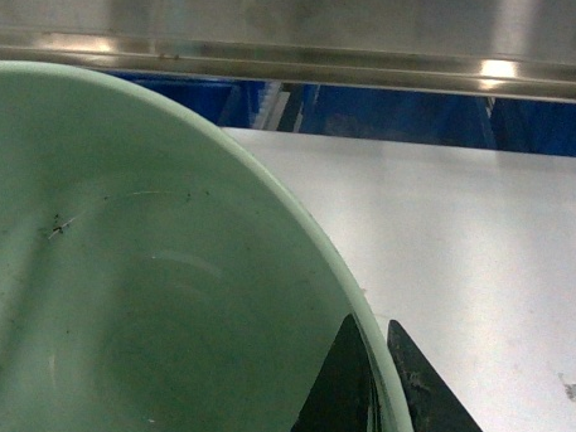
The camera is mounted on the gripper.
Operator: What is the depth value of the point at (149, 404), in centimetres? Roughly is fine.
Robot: 12 cm from the camera.
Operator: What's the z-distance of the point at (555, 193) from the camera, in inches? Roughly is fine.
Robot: Depth: 18 in.
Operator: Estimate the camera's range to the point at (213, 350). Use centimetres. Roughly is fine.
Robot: About 11 cm from the camera.
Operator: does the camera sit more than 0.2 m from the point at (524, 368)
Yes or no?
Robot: yes
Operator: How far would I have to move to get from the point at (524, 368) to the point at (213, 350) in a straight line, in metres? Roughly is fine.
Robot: I get 0.30 m.
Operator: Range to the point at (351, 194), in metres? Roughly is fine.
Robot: The point at (351, 194) sits about 0.46 m away.
